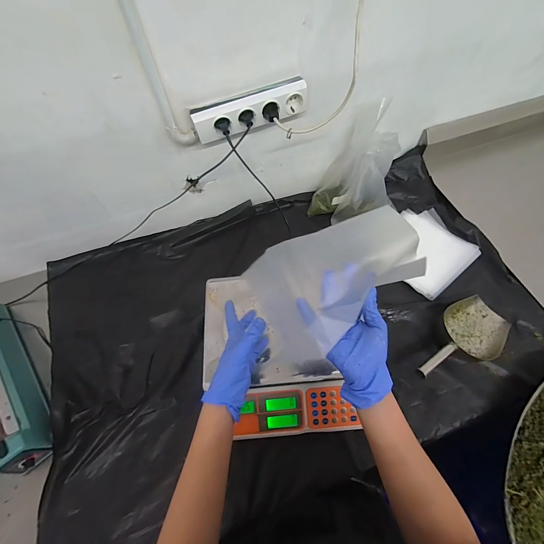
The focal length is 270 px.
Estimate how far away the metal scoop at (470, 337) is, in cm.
59.7
